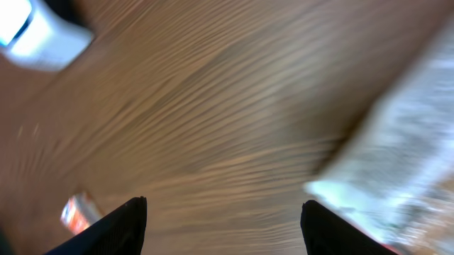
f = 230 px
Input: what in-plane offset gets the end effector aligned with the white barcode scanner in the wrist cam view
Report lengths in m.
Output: left 0.227m, then up 0.054m
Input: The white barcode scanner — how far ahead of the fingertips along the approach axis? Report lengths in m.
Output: 0.234m
